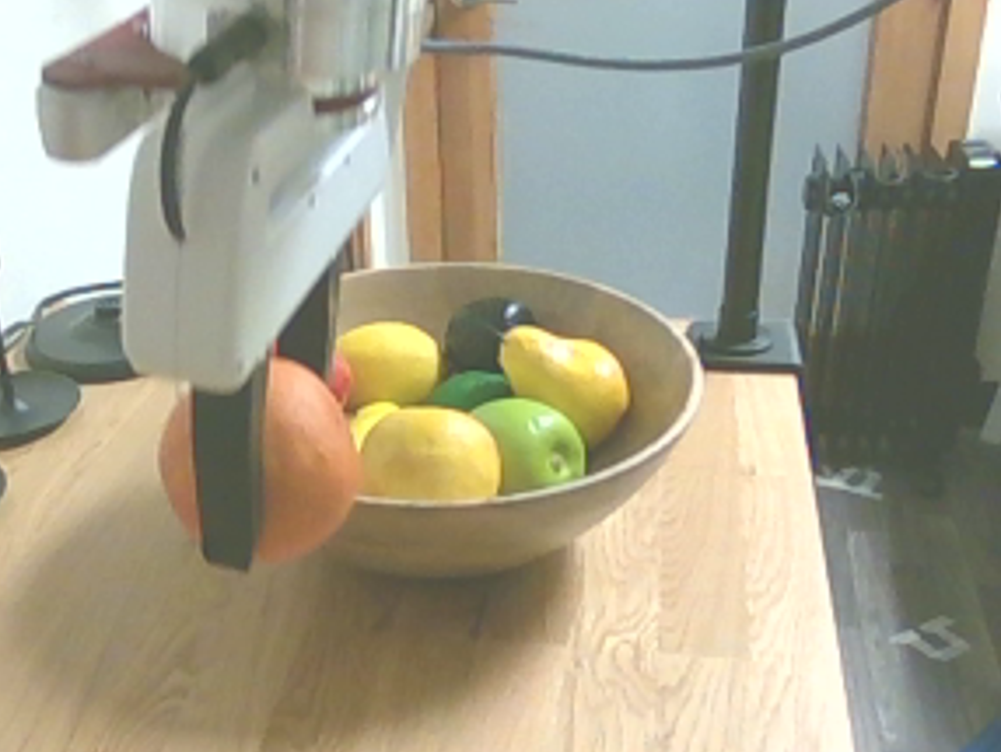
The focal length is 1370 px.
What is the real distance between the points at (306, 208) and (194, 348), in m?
0.073
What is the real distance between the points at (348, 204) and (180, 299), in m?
0.126
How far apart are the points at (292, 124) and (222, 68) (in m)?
0.037
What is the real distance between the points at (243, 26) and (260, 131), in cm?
3.9
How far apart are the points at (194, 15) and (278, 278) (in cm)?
8.1
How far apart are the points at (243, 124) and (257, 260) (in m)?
0.040
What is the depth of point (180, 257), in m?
0.379
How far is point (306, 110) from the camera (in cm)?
41.3
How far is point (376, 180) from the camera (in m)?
0.530
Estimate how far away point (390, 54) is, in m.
0.417
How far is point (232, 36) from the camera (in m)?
0.384
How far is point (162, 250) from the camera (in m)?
0.380
